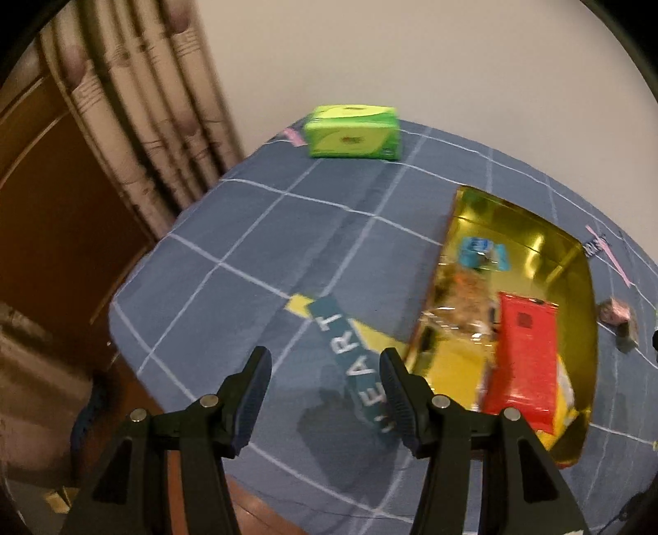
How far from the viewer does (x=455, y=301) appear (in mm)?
155

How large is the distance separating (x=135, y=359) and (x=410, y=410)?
0.269 m

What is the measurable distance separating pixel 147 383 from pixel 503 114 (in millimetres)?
643

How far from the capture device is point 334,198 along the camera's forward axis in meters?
0.292

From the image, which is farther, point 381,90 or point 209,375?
point 381,90

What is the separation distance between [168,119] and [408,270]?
2.390ft

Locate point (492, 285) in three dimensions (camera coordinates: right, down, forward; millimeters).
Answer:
(165, 2, 209)

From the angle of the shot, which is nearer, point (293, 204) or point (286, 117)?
point (293, 204)

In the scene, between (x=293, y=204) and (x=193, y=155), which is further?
(x=193, y=155)

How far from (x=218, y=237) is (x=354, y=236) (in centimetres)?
16.0

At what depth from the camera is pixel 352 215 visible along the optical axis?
0.273m

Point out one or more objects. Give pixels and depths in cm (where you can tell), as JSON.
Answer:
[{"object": "curtain", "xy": [136, 103]}, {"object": "blue wrapped candy", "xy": [481, 251], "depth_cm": 20.3}, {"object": "green tissue pack", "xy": [354, 132], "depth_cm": 30.1}, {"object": "red packet", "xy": [522, 358], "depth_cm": 12.6}, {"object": "gold tin", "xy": [584, 296]}, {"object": "desk", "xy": [255, 231], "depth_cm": 27.9}]

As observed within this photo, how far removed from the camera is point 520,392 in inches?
4.35

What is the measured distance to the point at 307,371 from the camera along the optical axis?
0.620ft

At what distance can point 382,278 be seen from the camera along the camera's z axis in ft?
0.744

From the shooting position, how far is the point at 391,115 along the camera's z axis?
0.299 m

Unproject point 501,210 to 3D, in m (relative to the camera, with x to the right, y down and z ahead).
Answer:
(0.192, -0.079, 0.217)

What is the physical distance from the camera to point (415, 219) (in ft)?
0.860
